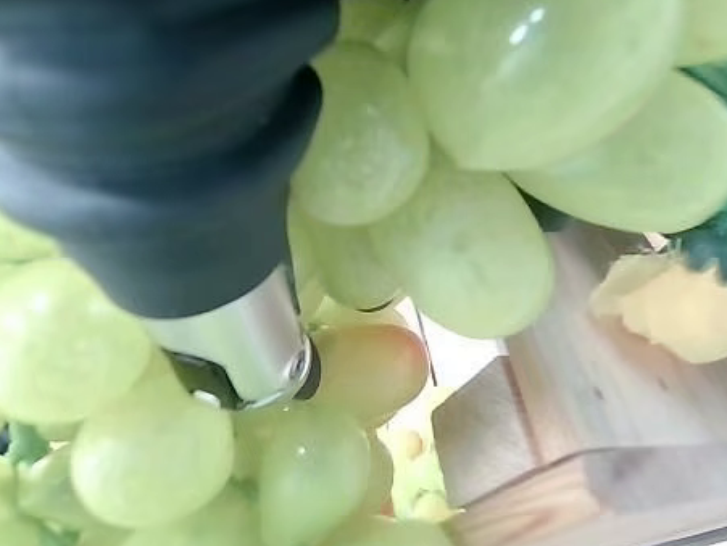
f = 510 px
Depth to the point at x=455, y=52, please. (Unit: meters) 0.061
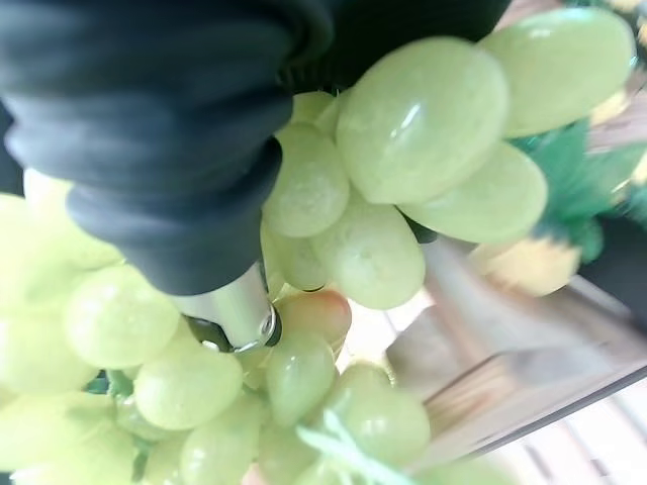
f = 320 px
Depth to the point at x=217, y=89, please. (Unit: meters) 0.043
